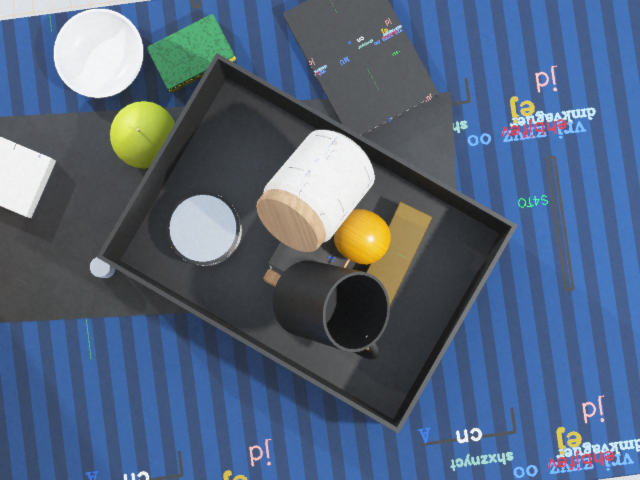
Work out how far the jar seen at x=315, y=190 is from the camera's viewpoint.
1.37 m.
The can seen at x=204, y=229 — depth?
1.52 m.
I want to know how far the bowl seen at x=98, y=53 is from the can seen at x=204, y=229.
0.25 m.
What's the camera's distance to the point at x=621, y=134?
1.56 m.
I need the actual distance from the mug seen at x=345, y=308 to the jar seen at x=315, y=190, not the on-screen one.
0.16 m.
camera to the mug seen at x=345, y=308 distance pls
1.46 m.
